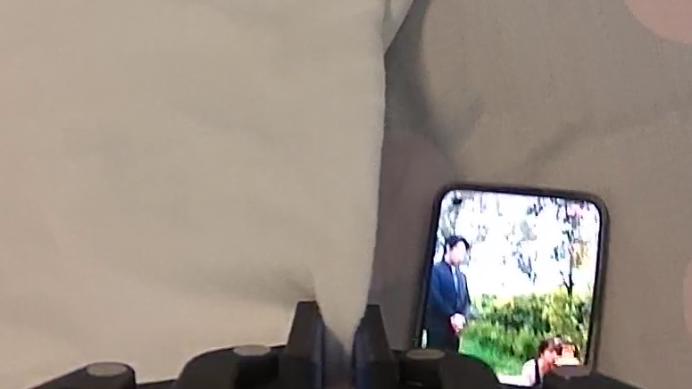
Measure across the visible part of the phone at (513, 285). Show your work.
Physical size ≈ 7.6 cm
Endpoints: (424, 277), (602, 294)
Apparent size = sqrt((602 - 424)^2 + (294 - 277)^2) = 179 px
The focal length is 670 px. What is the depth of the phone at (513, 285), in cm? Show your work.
Depth = focal length * physical size / apparent size = 670 * 7.6 / 179 = 28.4 cm
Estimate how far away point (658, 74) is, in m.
0.28
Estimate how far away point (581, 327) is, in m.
0.26
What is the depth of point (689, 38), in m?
0.28
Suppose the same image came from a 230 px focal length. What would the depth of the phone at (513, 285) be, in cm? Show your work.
Depth = focal length * physical size / apparent size = 230 * 7.6 / 179 = 9.8 cm
